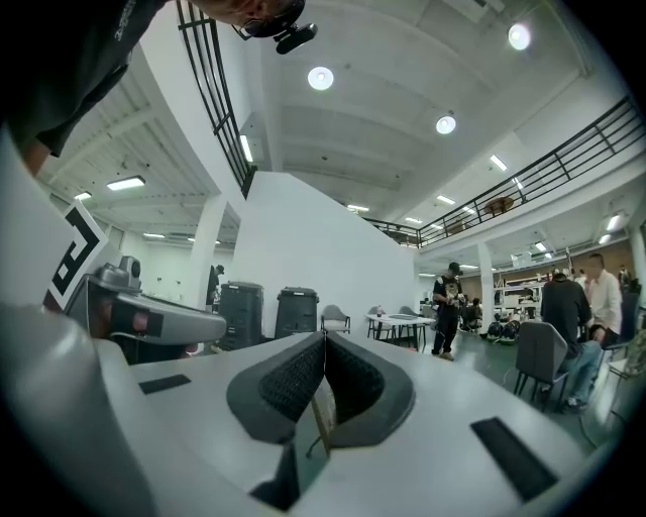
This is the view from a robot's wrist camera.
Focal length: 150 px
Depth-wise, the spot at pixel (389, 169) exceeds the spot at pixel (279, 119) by 1.59 m.
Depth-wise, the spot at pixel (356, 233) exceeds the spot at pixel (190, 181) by 1.22 m.
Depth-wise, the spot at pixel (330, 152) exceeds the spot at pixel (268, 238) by 2.17 m.
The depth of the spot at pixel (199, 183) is 2.00 m.
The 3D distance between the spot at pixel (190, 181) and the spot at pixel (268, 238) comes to 1.77 m.
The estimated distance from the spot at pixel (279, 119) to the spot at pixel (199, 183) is 3.63 m.
